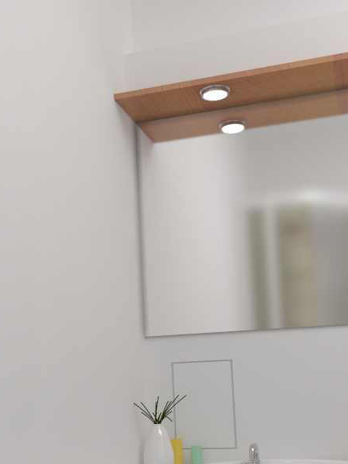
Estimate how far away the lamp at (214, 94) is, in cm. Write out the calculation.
Endpoints: (200, 94), (229, 90)
True size: about 11.1 cm
Size in pixels = sqrt((229 - 200)^2 + (94 - 90)^2) = 29 px
Focal length: about 700 px
Depth = focal length * true size / size in pixels = 700 * 11.1 / 29 = 267.9 cm
